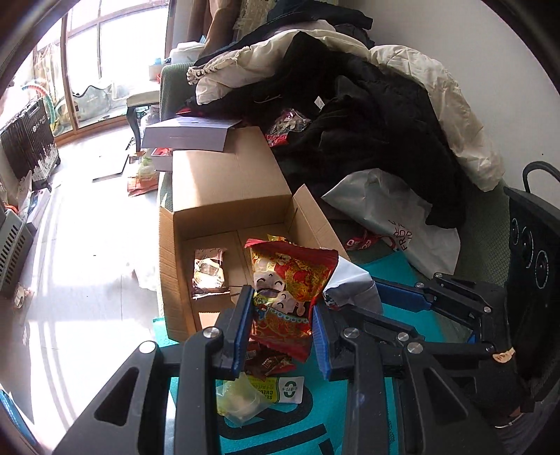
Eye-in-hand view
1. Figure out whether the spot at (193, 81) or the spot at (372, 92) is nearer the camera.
spot at (372, 92)
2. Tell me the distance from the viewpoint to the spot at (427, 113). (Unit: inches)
12.5
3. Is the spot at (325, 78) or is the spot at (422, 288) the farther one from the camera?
spot at (325, 78)
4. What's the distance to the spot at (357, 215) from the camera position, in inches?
17.2
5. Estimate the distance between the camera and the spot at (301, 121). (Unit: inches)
17.6
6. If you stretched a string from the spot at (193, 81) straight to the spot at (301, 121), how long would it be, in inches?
15.5
